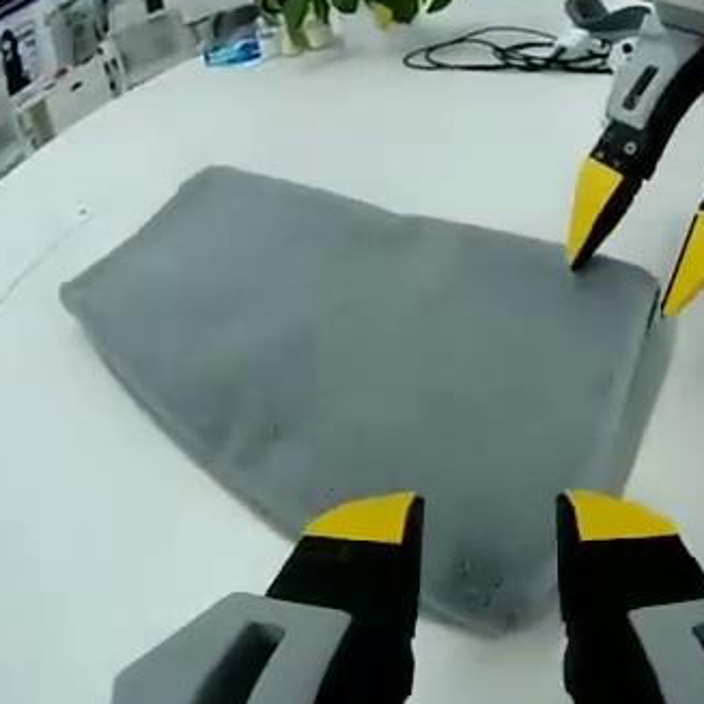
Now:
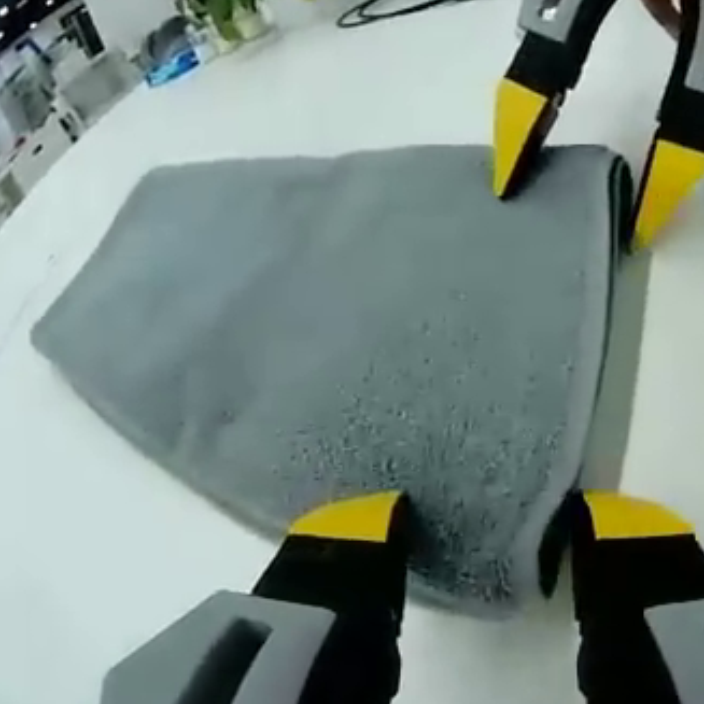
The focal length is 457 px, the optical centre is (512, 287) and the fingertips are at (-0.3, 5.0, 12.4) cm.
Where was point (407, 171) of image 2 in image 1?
[471, 249]
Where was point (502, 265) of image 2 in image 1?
[545, 361]
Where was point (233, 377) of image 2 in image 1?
[284, 398]
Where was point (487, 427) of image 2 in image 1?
[516, 492]
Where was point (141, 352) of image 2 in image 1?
[185, 347]
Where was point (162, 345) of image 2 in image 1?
[210, 350]
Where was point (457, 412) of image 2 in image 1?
[492, 476]
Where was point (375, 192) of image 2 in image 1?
[439, 262]
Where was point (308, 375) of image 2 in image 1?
[360, 418]
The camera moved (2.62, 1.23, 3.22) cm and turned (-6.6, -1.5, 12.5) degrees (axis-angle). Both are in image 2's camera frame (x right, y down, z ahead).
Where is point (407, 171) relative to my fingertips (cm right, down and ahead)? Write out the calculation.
Same point in image 1: (471, 249)
Lens distortion: small
With the camera's turn undone = (471, 249) rotated by (6.6, 1.5, -12.5) degrees = (469, 204)
Shift in x = 469 - 407 = 62 px
Pixels from centre = 469 - 512 = -43 px
Depth = (focal length * move right - pixels from centre * move ahead) / shift = (457 * 2.62 - (-43) * 3.22) / 62 = (1197.34 - (-138.46)) / 62 = 1335.8 / 62 = 21.5 cm
Right of the camera ≈ -5.1 cm
Down from the camera ≈ -5.8 cm
From the fingertips = (right, down, depth) - fingertips = (-5.1, -5.8, 21.5) - (-0.3, 5.0, 12.4) = (-4.8, -10.8, 9.1) cm
Would closing now pinch that exact spot? no
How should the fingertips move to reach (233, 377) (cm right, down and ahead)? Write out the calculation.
Same point in image 1: (284, 398)
Lens distortion: too large to triangulate
Depth by eye ≈ 15.3 cm
Right of the camera ≈ -11.0 cm
Down from the camera ≈ 3.5 cm
From the fingertips = (right, down, depth) - fingertips = (-11.0, 3.5, 15.3) - (-0.3, 5.0, 12.4) = (-10.7, -1.5, 2.9) cm
Would closing now pinch that exact spot? no
